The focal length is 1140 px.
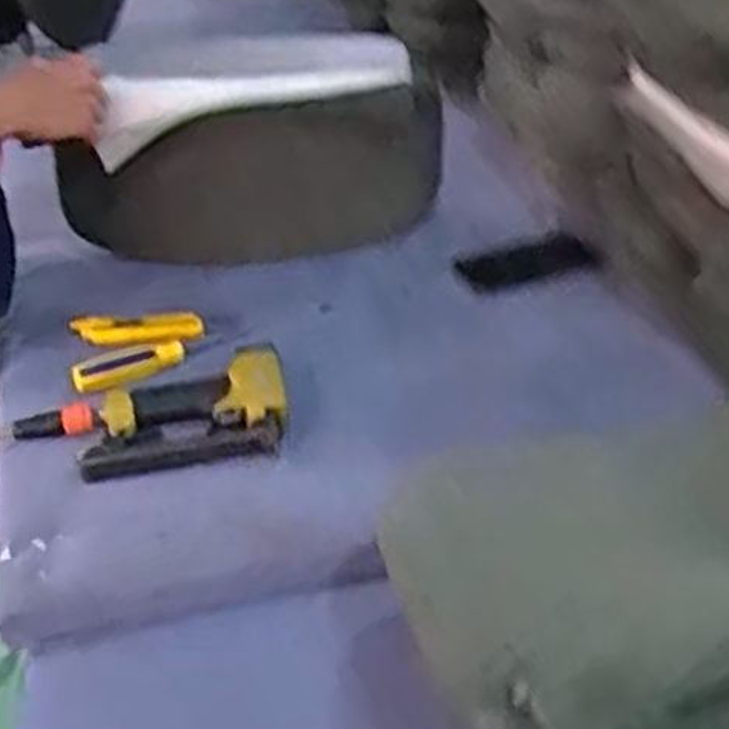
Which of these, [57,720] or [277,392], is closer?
[57,720]

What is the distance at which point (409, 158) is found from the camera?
4.398 ft

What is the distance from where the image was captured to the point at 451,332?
120.4 centimetres

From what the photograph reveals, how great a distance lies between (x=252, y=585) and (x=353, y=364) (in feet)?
0.95

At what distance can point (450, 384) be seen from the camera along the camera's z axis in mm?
1125

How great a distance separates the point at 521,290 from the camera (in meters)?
1.29

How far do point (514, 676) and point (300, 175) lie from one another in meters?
0.79

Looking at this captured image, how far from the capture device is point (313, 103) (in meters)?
1.27

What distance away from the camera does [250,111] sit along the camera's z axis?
49.40 inches

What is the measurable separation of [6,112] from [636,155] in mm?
649

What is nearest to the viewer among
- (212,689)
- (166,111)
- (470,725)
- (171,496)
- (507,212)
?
(470,725)

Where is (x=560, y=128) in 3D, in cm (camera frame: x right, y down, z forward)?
(23.4, -28.2, 135.8)

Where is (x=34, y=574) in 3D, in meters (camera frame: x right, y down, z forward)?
(-0.274, 0.174, 0.941)

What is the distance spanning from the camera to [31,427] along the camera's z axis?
1081 mm

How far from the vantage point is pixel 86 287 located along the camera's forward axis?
1.31 meters

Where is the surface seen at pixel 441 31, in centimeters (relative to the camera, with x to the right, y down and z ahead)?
(11.7, -50.6, 171.2)

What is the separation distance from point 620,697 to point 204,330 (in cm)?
64.7

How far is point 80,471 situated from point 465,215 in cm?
57.2

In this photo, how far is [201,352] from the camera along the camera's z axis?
1172 mm

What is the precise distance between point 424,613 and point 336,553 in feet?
0.82

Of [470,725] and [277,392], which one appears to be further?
[277,392]

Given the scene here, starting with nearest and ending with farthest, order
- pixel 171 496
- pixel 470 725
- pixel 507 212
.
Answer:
pixel 470 725 < pixel 171 496 < pixel 507 212
